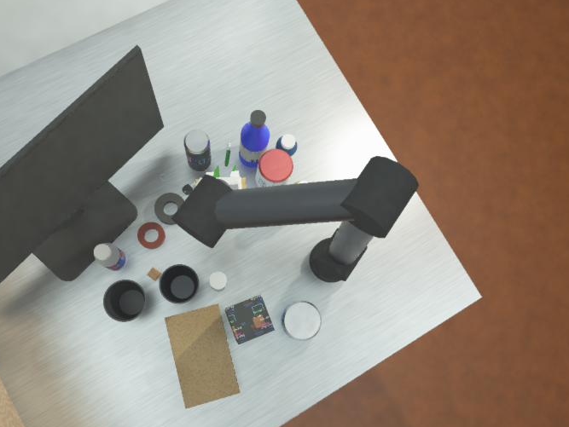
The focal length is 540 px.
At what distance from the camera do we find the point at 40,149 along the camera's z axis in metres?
0.80

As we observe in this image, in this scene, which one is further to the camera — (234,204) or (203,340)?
(203,340)

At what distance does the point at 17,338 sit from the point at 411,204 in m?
0.91

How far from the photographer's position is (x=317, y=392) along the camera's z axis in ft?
3.77

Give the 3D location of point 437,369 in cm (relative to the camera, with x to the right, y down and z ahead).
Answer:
(51.5, 52.6, 180.6)

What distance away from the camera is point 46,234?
1058 mm

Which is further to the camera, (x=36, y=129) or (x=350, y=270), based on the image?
(x=36, y=129)

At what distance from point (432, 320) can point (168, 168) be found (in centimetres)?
68.6

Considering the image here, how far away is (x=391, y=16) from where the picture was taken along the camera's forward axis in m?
2.06

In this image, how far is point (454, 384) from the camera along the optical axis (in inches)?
70.94

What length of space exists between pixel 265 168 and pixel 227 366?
1.365 feet

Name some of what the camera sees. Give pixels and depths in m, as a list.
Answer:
- box [201, 355]: 1.094 m
- cup [179, 284]: 1.158 m
- can [274, 169]: 1.124 m

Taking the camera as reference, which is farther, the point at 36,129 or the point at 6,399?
the point at 36,129

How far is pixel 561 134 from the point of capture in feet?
6.69

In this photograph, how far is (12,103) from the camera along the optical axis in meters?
1.20

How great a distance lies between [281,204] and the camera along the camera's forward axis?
0.73 m

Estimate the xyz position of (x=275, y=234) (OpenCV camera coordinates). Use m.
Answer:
(-0.021, 0.048, 1.208)

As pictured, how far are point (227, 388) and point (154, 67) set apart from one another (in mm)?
741
